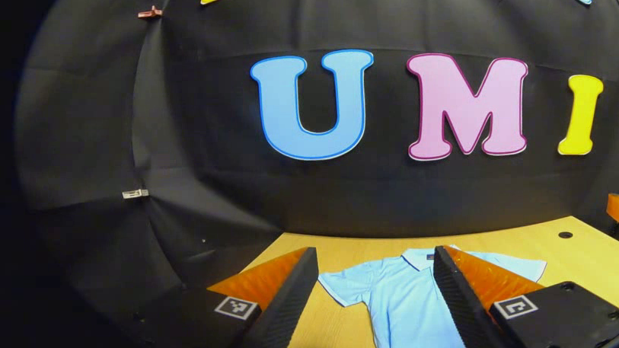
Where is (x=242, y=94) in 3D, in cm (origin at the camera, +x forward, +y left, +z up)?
(66.6, 20.8, 25.0)

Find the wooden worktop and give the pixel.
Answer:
(575, 257)

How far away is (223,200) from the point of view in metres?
0.804

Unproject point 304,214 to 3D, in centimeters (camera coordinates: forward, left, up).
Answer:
(75.9, 1.8, -14.3)

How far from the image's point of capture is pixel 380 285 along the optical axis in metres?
0.506

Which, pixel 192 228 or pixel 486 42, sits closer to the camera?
pixel 486 42

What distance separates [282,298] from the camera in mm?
101

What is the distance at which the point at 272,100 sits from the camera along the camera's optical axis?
25.30 inches

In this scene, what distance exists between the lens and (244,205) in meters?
0.798

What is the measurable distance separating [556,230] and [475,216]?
0.335m

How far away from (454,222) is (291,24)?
0.822 metres

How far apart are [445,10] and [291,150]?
0.614 meters

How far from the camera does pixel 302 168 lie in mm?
699

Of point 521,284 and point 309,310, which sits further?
point 309,310

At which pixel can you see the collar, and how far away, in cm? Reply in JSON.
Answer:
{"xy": [417, 257], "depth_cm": 58.1}

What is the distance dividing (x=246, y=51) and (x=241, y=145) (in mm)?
317

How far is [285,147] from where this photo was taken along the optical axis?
675mm

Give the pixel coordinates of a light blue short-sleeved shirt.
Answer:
(415,326)

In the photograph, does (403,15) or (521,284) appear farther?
(403,15)

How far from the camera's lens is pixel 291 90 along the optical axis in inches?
24.30
